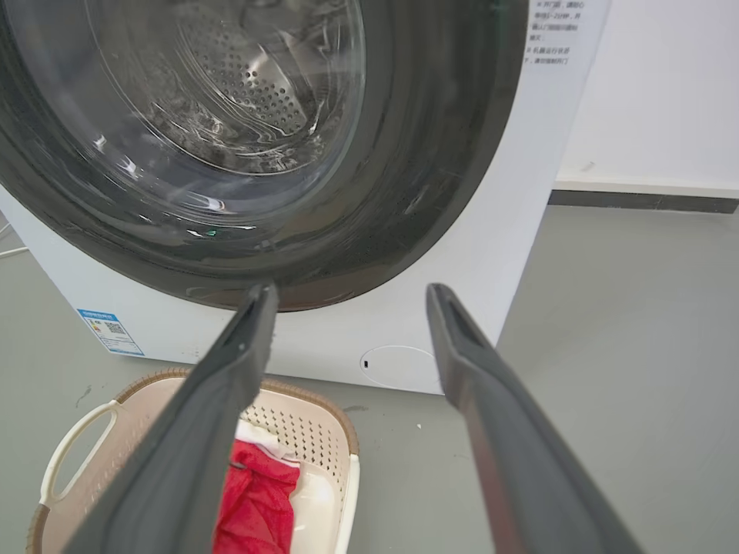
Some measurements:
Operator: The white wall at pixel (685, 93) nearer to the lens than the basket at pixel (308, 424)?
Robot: No
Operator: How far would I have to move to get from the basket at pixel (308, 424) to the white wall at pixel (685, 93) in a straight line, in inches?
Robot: It comes to 39.3 in.
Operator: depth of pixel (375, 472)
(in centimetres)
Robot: I'd say 53.4 cm.
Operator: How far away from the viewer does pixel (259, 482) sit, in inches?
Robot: Around 18.6 in.
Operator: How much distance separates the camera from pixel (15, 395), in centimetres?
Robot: I'd estimate 62.8 cm.
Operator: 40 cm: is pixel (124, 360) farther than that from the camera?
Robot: Yes
